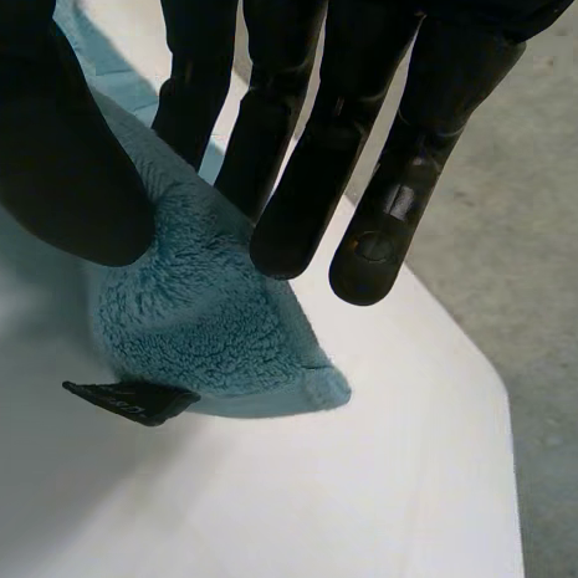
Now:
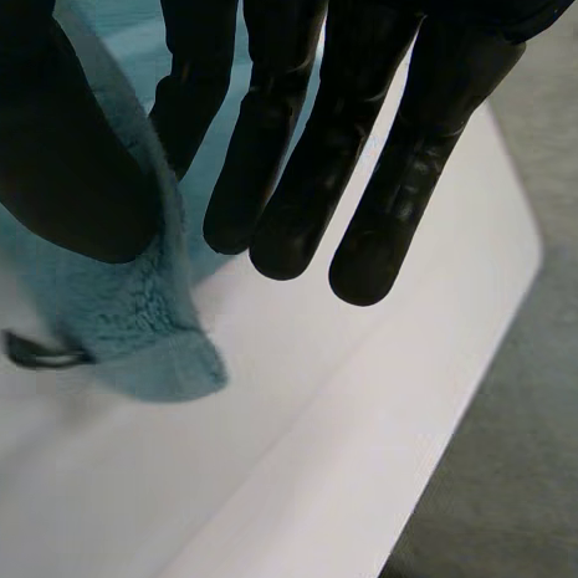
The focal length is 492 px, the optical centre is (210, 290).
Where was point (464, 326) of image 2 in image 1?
[481, 497]
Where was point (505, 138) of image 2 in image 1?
[428, 287]
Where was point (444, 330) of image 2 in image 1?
[467, 511]
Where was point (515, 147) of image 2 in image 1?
[440, 293]
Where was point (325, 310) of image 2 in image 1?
[353, 547]
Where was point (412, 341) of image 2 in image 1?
[446, 542]
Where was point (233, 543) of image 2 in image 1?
out of view
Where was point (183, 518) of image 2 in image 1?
out of view
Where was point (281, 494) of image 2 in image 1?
out of view
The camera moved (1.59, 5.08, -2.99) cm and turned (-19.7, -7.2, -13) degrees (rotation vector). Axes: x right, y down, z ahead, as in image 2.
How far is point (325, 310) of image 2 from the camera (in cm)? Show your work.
Same point in image 1: (353, 547)
Lens distortion: small
With the camera's turn undone = (353, 547) rotated by (19.7, 7.2, 13) degrees = (362, 394)
Disparity in y = 394 - 310 = 84 px
Pixels from centre = 394 - 290 = 104 px
Depth = (focal length * move down - pixels from centre * move ahead) / disparity = (492 * 5.08 - 104 * (-2.99)) / 84 = (2499.36 - (-310.96)) / 84 = 2810.32 / 84 = 33.5 cm
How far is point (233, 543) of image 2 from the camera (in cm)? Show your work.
Same point in image 1: out of view, so can't triangulate
Depth: about 25.8 cm
